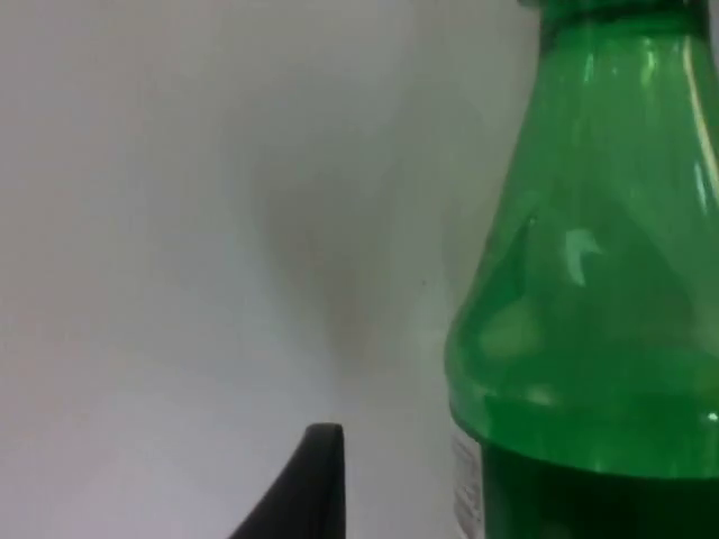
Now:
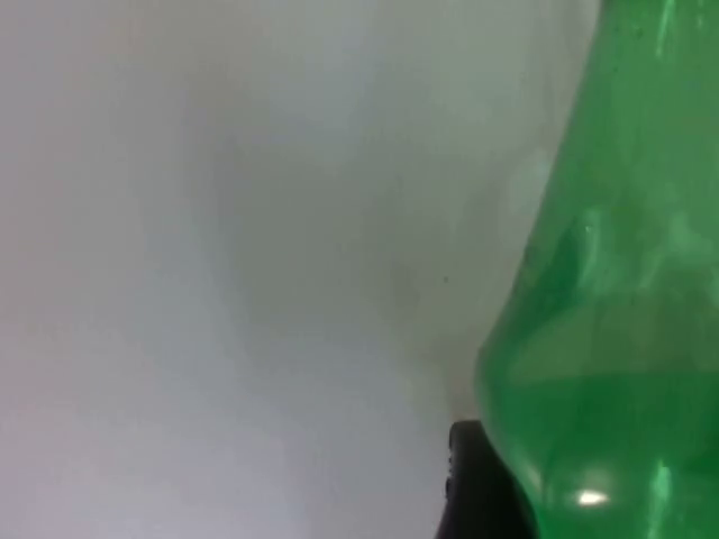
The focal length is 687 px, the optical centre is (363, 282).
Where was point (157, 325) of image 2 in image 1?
[178, 333]
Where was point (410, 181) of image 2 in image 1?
[388, 205]
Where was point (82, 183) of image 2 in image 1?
[114, 216]
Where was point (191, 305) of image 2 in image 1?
[206, 316]
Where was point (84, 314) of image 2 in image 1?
[117, 326]
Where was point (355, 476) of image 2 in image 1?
[351, 461]
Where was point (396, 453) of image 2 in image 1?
[385, 439]
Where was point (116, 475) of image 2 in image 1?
[146, 464]
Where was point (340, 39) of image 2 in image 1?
[325, 91]
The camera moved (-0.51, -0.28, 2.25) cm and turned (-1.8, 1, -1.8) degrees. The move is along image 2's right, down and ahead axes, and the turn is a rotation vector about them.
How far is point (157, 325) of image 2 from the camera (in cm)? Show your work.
In image 1: (178, 333)
Lens distortion: small
With the camera's turn undone = (178, 333) rotated by (1.8, -1, 1.8) degrees = (164, 306)
Parallax in y = 306 - 325 = -19 px
Pixels from centre = 306 - 282 = 24 px
Depth = (focal length · move down - pixels from centre · move ahead) / parallax = (687 · (-0.28) - 24 · 2.25) / (-19) = (-192.36 - 54) / (-19) = -246.36 / (-19) = 13.0 cm
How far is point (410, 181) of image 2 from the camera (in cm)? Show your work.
In image 1: (388, 205)
Lens distortion: small
With the camera's turn undone = (388, 205) rotated by (1.8, -1, 1.8) degrees = (379, 184)
Parallax in x = 379 - 410 = -31 px
Pixels from centre = 379 - 363 = 16 px
Depth = (focal length · move right - pixels from centre · move ahead) / parallax = (687 · (-0.51) - 16 · 2.25) / (-31) = (-350.37 - 36) / (-31) = -386.37 / (-31) = 12.5 cm
